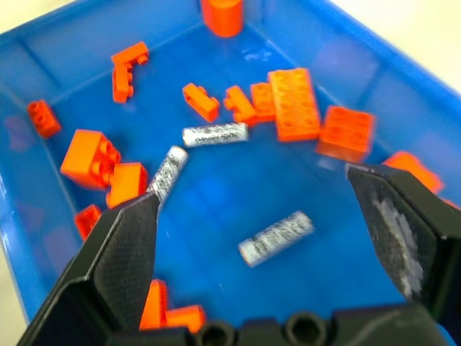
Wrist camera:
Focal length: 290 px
### What depth does the camera see the blue bin at (centimetres)? No need to be exact. Number only.
20

### What depth does the camera see the battery at (x=285, y=232) at (centimetres)? No need to be exact. Number only.
18

### Longest side of the battery at (x=285, y=232) — how long (centimetres)? No need to be exact. Number only.
5

